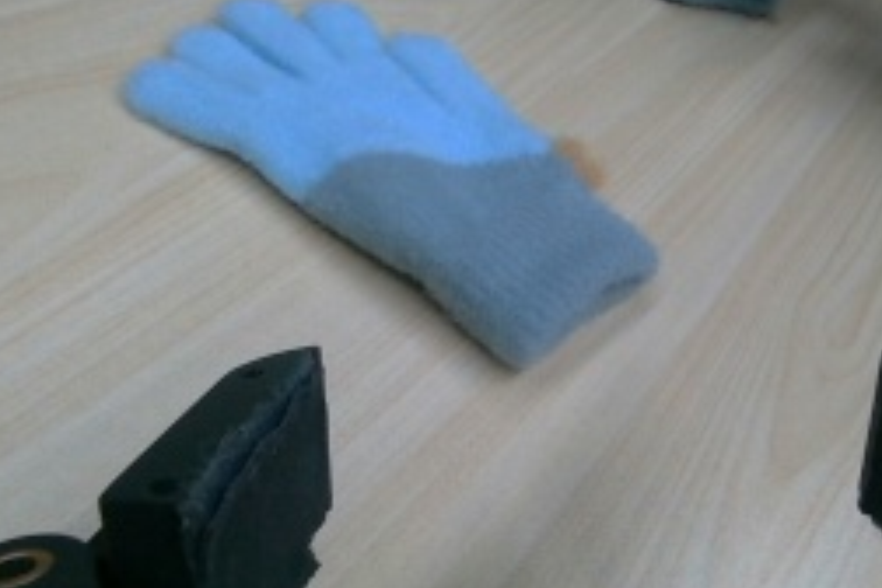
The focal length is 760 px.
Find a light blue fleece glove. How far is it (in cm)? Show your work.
Position in the image: (355, 110)
Edge pixels: (211, 24), (621, 300)
Apparent size = sqrt((621 - 211)^2 + (300 - 24)^2) = 494 px
Real size ≈ 13.2 cm
Distance from the camera = focal length * real size / apparent size = 760 * 13.2 / 494 = 20.3 cm
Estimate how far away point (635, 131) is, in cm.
24.1
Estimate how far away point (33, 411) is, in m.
0.135
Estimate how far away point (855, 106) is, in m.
0.296
